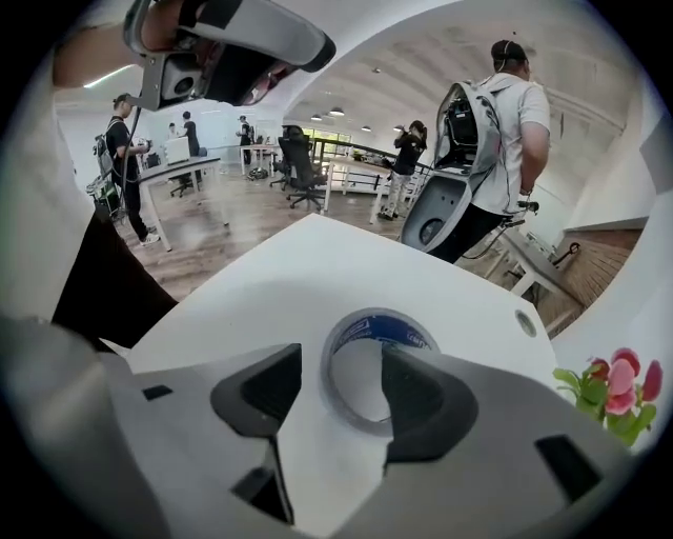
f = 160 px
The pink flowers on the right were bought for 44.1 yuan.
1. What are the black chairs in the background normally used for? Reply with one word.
Sitting
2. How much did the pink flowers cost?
The pink flowers cost 44.1 yuan.
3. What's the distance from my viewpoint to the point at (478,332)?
Somewhere near 173 millimetres.
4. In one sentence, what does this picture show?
A gripper is positioned over a roll of tape on a white table, with several people, desks and office chairs in a bright room beyond.
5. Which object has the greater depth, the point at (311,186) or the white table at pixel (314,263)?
It's the point at (311,186).
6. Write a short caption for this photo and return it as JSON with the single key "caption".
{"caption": "Gripper reaching toward a roll of tape on a white table in a busy workspace"}
